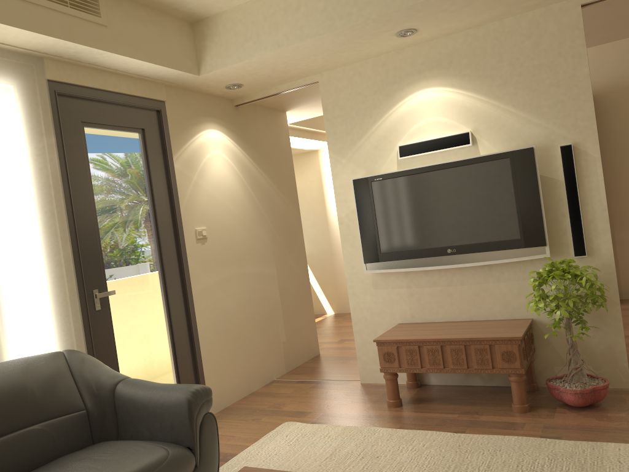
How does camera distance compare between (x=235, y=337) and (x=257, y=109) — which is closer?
(x=235, y=337)

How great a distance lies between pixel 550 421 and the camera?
10.7 feet

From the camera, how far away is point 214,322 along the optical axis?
14.4ft

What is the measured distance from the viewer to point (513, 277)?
3902 mm

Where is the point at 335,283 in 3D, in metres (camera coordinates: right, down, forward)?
(0.31, 0.71, 8.27)

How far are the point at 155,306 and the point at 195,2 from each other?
85.2 inches

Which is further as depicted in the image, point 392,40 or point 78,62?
point 392,40

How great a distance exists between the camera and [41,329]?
3.09 metres

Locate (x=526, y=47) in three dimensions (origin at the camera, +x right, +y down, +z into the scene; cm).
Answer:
(146, -130, 374)

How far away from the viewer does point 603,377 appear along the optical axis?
3.67 meters

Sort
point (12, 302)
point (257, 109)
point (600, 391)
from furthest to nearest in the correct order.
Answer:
point (257, 109) → point (600, 391) → point (12, 302)

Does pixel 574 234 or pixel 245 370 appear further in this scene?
pixel 245 370

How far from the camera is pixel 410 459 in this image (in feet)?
9.89

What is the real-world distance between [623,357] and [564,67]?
196cm

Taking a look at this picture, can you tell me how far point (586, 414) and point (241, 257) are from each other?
2.89 m

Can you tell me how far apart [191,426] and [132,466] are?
13.6 inches

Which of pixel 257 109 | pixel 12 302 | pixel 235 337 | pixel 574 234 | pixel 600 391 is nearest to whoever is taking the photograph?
pixel 12 302

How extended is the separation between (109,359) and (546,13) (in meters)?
3.69

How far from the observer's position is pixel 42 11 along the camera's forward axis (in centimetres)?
301

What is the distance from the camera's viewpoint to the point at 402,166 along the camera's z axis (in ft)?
13.9

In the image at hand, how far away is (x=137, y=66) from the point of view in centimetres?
371

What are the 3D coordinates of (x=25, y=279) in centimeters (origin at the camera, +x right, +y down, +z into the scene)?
(-161, 24, 304)

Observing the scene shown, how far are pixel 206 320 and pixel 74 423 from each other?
168 cm
